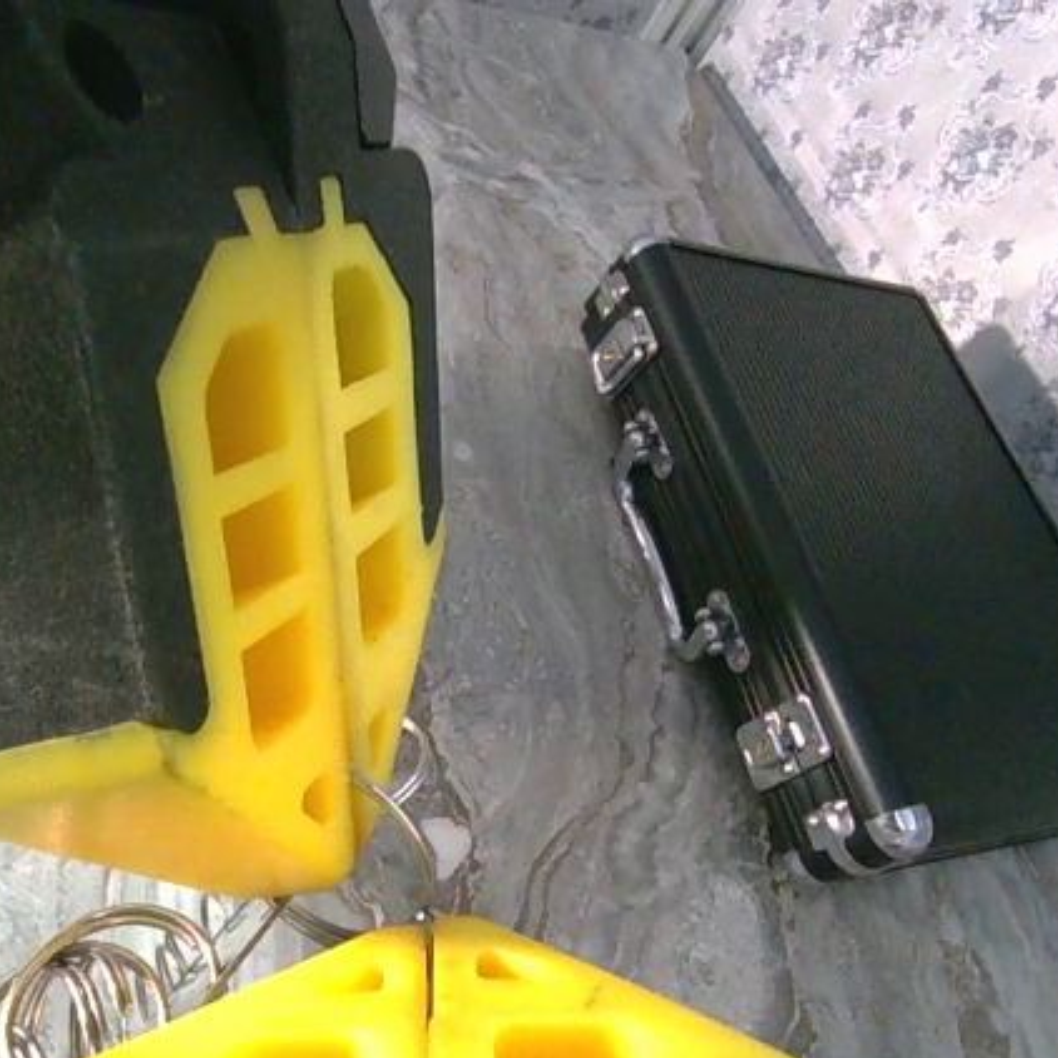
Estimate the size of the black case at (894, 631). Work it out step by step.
Physical span ~ 29.1 cm
Edges: (699, 250), (1003, 843)
Apparent span = sqrt((1003 - 699)**2 + (843 - 250)**2) = 666 px
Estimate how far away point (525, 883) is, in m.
0.35
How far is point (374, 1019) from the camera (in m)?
0.07
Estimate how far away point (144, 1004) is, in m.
0.27
